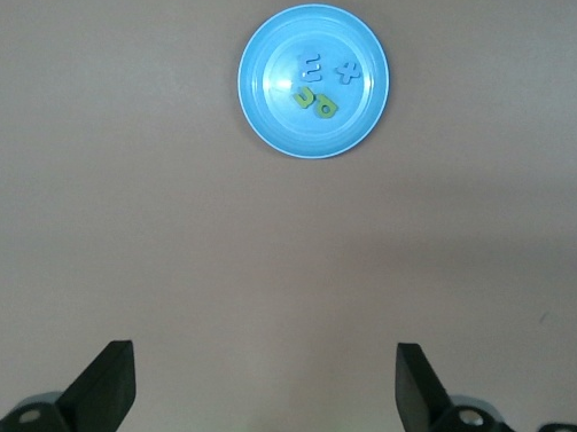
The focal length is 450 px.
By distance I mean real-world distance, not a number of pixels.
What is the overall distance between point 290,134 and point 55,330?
48.2 centimetres

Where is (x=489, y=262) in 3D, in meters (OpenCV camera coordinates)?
(0.290, 0.068, 0.639)

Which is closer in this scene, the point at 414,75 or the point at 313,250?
the point at 414,75

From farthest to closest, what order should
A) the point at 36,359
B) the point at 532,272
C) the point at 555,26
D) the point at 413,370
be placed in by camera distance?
the point at 36,359 > the point at 532,272 > the point at 555,26 > the point at 413,370

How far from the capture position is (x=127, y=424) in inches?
28.89

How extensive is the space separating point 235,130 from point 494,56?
14.33 inches

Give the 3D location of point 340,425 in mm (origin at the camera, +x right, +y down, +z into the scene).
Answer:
(82, 331, 709)

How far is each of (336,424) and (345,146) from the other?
1.436ft

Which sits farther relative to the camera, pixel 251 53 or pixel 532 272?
pixel 532 272

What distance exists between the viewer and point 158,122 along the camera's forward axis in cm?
62.8

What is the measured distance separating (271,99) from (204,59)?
10.8 centimetres

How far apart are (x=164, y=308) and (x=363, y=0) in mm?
527

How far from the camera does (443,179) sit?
61.8 cm

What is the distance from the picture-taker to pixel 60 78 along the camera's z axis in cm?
62.4

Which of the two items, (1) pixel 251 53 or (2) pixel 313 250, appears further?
(2) pixel 313 250

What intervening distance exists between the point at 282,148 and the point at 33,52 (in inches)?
14.91

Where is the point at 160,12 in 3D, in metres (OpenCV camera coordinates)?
(-0.175, -0.279, 0.596)

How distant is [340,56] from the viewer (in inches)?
23.13

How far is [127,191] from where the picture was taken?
2.139 feet

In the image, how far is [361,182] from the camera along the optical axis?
0.63 m

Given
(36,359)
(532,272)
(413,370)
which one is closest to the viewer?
(413,370)

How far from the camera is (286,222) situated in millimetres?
646

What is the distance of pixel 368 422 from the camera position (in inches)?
27.72
